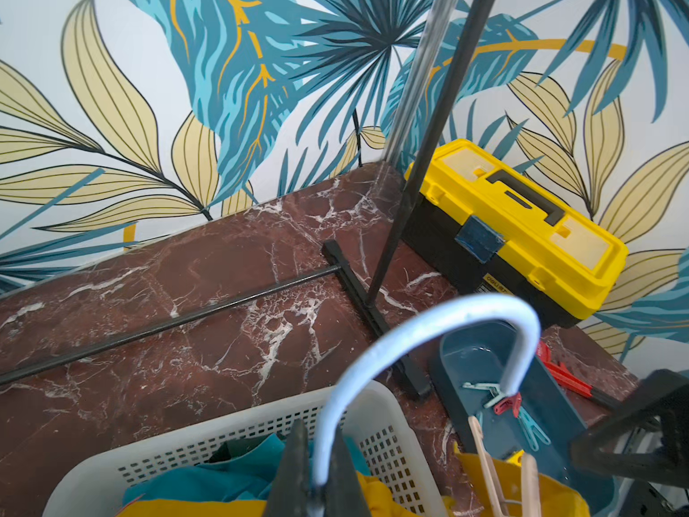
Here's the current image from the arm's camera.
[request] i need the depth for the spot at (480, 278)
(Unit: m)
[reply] About 0.581 meters from the camera.
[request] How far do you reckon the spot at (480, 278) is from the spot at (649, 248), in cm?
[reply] My estimate is 26.8 centimeters.
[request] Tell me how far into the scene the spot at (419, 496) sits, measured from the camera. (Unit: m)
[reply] About 0.324 meters from the camera.
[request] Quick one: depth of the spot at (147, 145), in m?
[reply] 0.443 meters from the camera.
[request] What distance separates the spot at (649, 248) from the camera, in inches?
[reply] 22.1 inches, roughly.
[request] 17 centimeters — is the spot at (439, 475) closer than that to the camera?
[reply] No.
